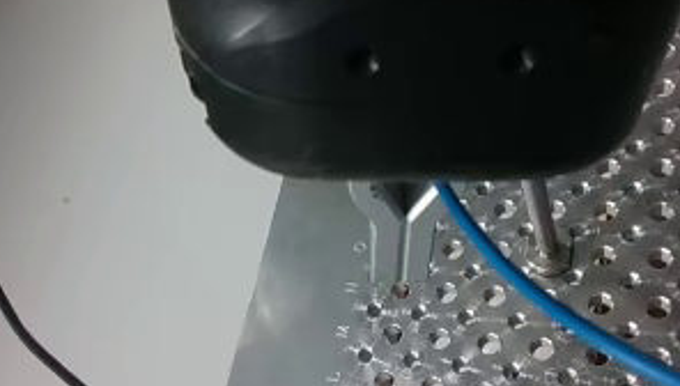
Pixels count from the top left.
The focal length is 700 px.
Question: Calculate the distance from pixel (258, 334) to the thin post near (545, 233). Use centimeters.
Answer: 13 cm

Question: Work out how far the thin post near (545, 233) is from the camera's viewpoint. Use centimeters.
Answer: 26 cm

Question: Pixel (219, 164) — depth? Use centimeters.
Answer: 39 cm

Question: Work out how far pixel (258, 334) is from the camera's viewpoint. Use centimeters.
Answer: 32 cm

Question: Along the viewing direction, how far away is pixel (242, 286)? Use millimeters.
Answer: 341 mm

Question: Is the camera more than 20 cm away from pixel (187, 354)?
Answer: Yes

